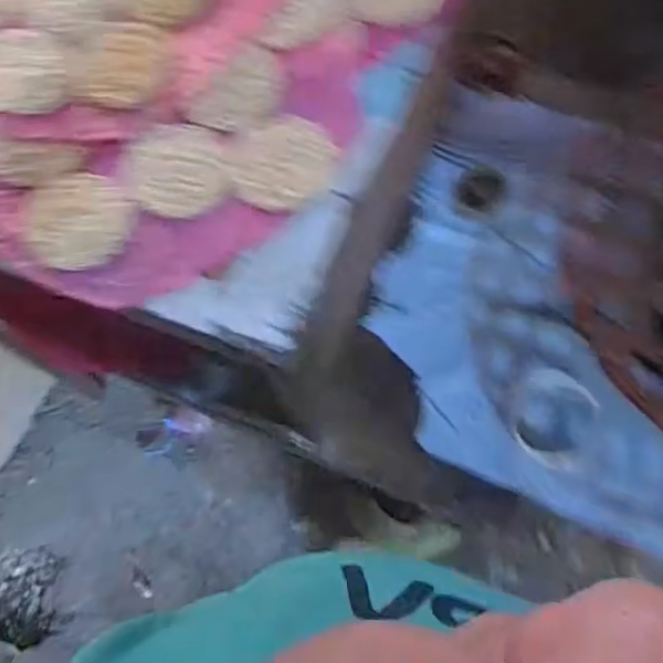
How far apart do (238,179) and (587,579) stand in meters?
0.49

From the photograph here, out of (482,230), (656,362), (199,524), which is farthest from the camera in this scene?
(199,524)

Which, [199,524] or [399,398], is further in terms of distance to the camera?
[199,524]

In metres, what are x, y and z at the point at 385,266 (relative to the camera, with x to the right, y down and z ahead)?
(0.057, -0.069, 0.728)

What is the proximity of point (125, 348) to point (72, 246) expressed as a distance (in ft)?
3.17

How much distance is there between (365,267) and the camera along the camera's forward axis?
2.311 ft

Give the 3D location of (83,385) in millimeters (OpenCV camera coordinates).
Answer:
(-533, 115, 1459)

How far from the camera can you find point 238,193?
521mm

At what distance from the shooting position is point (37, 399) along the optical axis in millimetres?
1463

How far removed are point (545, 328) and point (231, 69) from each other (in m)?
0.41

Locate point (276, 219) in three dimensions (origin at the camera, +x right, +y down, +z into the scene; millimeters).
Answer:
(-41, -85, 515)

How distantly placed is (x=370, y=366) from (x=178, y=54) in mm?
345

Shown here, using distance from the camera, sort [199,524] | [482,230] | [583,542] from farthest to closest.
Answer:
1. [199,524]
2. [482,230]
3. [583,542]

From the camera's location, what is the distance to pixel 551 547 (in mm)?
664

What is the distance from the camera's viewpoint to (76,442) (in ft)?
4.79

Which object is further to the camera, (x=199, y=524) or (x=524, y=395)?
(x=199, y=524)

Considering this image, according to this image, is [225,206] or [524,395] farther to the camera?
[524,395]

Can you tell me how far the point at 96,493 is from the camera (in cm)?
145.4

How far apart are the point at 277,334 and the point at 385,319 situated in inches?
9.36

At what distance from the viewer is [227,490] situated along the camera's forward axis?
1.39 metres

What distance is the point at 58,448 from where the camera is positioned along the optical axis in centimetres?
145.3

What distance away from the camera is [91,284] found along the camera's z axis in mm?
504

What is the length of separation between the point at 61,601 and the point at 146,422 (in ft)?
1.33
